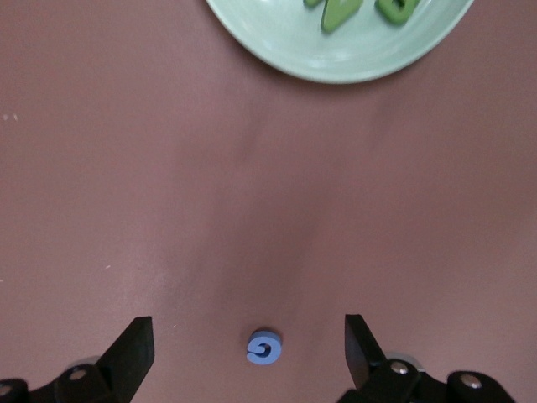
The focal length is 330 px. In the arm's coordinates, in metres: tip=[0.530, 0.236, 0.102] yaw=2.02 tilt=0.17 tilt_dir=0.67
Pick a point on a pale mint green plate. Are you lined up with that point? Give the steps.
Pale mint green plate: at (280, 31)
Going straight down, the gripper lands at: (250, 239)
Offset right in the picture: about 0.024 m
Offset up in the picture: about 0.154 m
Picture right, in the arm's axes = (cos(yaw), sin(yaw)) = (cos(2.02), sin(2.02)) = (-0.434, 0.901)
Picture up, in the arm's axes = (-sin(yaw), cos(yaw)) = (-0.901, -0.434)
Move = offset right * picture right + offset up * picture up = 0.024 * (-0.434, 0.901) + 0.154 * (-0.901, -0.434) = (-0.149, -0.045) m
Target = tip + move = (0.530, 0.236) + (-0.149, -0.045) = (0.381, 0.191) m
Length of the move = sqrt((-0.149)^2 + (-0.045)^2) = 0.156 m
Lined up (within 0.02 m)? 0.156 >= 0.02, so no
